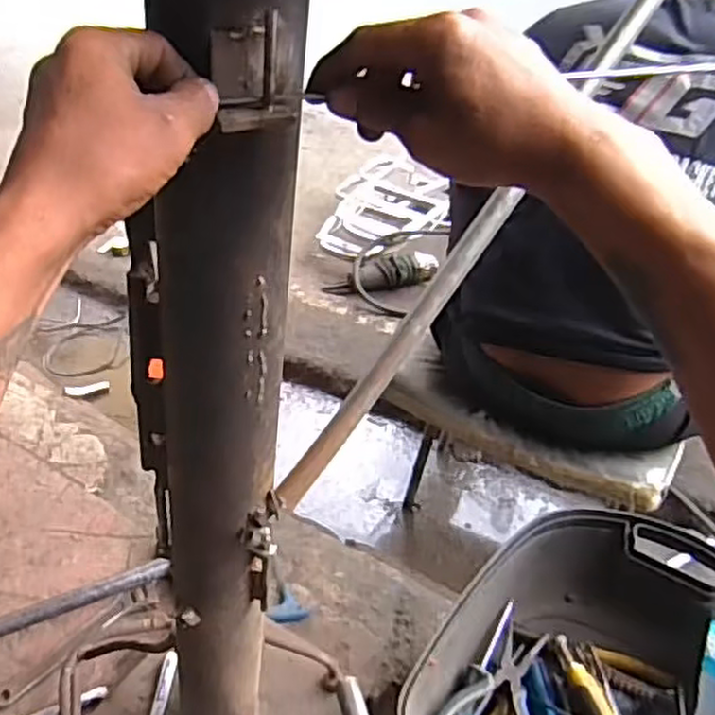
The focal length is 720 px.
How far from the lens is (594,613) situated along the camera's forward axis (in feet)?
3.117

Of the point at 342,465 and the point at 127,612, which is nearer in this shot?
the point at 127,612

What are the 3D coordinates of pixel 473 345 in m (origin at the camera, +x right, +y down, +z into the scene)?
(0.170, -0.017, 1.162)

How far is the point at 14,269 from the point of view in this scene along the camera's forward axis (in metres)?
0.264

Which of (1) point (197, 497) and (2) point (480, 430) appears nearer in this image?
(1) point (197, 497)

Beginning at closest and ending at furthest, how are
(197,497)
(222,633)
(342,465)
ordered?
(197,497)
(222,633)
(342,465)

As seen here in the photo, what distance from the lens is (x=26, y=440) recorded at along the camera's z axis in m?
1.263

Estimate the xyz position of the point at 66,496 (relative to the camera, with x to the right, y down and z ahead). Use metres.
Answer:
(-0.503, 0.239, 1.170)

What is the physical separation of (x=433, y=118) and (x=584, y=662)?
774 mm

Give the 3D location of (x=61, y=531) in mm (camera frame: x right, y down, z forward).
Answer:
(-485, 283, 1103)

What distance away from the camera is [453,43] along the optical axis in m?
0.325

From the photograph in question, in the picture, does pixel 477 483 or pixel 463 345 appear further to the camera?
pixel 477 483

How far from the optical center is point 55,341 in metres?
1.783

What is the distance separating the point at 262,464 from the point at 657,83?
748mm

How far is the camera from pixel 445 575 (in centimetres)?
132.0

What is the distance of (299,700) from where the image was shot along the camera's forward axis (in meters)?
0.859

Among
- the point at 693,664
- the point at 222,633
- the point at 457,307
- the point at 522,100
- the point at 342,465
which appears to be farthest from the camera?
the point at 342,465

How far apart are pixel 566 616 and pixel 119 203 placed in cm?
85.5

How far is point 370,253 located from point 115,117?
1.727 meters

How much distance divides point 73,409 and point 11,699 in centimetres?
63.1

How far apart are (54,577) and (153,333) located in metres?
0.711

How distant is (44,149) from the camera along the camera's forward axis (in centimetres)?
28.0

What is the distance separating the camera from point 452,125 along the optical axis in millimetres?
331
